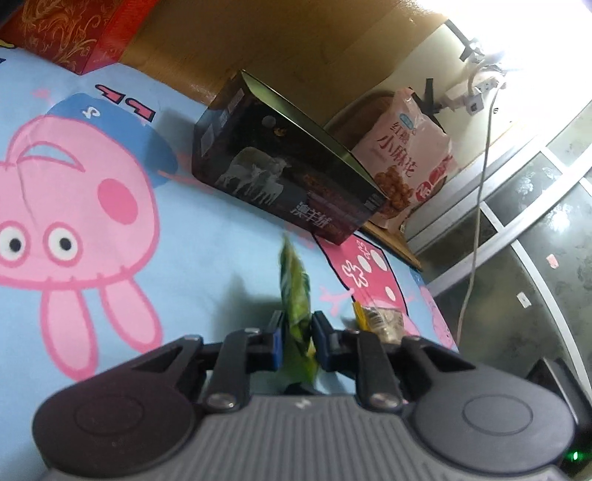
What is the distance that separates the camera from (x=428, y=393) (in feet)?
0.19

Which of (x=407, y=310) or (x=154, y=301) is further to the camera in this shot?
(x=407, y=310)

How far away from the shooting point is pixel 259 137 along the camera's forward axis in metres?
0.20

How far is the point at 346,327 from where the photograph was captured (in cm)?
24.2

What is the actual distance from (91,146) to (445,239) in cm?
79.3

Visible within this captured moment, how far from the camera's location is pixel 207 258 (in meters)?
0.17

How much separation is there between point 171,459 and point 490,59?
1.931ft

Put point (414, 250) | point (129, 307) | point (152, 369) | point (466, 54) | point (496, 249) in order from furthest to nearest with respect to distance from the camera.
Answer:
point (414, 250), point (496, 249), point (466, 54), point (129, 307), point (152, 369)

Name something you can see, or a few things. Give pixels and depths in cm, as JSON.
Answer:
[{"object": "green snack packet", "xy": [296, 296], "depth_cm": 14.9}, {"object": "cartoon-printed blue cloth", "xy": [207, 237], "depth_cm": 18.5}]

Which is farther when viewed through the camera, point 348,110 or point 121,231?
point 348,110

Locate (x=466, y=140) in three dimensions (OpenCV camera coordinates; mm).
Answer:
(420, -294, 577)

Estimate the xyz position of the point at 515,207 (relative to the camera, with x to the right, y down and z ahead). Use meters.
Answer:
(0.567, -0.127, 0.568)

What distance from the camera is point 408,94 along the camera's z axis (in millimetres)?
403

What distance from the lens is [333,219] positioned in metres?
0.31

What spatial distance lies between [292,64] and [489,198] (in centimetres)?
62.1

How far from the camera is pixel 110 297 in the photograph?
10.7cm

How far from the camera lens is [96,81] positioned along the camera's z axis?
0.18 m

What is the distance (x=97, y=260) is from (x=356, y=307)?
209 mm
